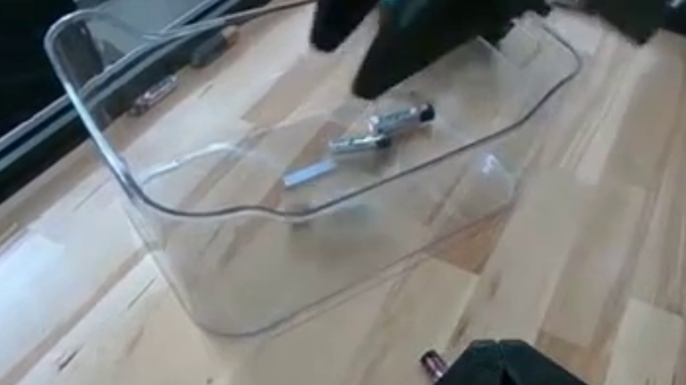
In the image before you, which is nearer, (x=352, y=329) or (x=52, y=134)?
(x=352, y=329)

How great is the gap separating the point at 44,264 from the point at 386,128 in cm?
23.8

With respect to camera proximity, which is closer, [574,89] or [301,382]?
[301,382]

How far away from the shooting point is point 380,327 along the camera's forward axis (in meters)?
0.36

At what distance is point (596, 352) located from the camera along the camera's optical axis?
34.1 cm

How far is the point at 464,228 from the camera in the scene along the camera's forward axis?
1.344 ft

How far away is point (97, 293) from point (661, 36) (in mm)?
535

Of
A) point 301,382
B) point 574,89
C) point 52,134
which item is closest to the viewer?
point 301,382

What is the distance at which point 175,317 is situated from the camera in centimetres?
36.3

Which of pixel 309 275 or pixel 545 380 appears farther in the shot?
pixel 309 275

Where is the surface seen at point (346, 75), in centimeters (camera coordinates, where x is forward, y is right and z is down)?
(52.7, 0.5, -9.2)

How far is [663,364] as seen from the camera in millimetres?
335

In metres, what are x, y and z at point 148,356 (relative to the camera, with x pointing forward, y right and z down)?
(0.346, -0.101, 0.087)

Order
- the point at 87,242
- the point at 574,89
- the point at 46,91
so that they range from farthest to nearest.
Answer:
the point at 46,91, the point at 574,89, the point at 87,242

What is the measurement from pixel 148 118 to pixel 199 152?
0.164 feet

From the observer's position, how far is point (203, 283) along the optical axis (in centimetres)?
37.9

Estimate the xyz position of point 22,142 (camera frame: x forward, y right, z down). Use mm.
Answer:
(441, -198, -29)

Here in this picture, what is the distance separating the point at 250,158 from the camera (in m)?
0.46

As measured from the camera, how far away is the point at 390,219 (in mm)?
416

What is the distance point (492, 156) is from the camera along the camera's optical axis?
18.22 inches

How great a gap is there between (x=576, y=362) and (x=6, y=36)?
1.70 metres

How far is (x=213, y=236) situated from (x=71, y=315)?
88 mm

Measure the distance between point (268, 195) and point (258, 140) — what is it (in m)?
0.06
